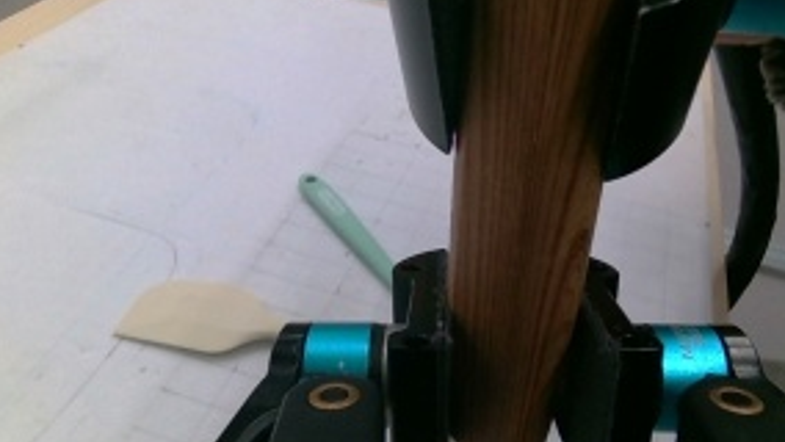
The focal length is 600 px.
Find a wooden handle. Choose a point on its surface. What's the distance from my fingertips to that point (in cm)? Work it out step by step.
Where the fingertips would meet: at (493, 312), depth ~ 11.4 cm
Wooden handle: at (526, 203), depth ~ 7.5 cm
Ahead = object depth - fingertip depth = 7.5 - 11.4 = -3.9 cm
Right of the fingertips ~ 0.1 cm
Down from the fingertips ~ -1.6 cm
Distance = sqrt(ahead**2 + right**2 + down**2) = sqrt((-3.9)**2 + 0.1**2 + (-1.6)**2) = 4.2 cm
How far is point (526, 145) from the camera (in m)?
0.072
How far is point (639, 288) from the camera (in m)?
0.334
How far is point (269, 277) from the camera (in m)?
0.310
